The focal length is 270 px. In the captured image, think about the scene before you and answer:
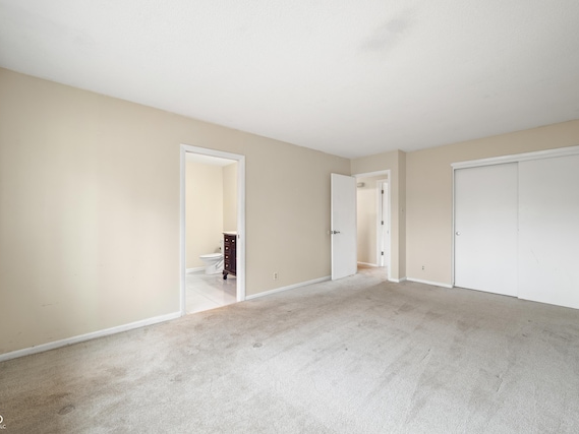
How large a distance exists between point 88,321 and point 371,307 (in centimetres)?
315

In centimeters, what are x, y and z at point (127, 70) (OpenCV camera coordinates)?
(-137, -124, 232)

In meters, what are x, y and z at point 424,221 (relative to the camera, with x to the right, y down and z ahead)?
(2.46, 0.07, 4.73)

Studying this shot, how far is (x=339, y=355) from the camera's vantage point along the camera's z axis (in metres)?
2.29

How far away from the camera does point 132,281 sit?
294 cm

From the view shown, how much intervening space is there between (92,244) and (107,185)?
60 cm

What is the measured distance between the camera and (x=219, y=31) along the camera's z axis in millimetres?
1804

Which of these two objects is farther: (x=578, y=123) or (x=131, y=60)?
(x=578, y=123)

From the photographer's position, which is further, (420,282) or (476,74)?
(420,282)

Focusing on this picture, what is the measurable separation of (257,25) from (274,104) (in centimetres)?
120

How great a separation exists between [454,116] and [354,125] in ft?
3.93

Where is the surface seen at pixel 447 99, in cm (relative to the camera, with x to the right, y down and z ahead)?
(166, -124, 273)

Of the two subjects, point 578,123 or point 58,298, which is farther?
point 578,123

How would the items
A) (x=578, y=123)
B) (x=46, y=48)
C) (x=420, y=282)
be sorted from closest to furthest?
(x=46, y=48), (x=578, y=123), (x=420, y=282)

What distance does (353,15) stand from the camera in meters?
1.63

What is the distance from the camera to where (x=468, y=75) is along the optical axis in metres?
2.27

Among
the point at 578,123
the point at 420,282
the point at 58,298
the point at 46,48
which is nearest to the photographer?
the point at 46,48

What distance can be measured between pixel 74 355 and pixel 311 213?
140 inches

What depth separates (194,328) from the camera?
9.55 ft

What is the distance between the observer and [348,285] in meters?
4.67

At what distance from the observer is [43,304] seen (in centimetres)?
248

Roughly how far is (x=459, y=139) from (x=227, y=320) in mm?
4327

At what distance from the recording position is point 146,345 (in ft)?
8.38
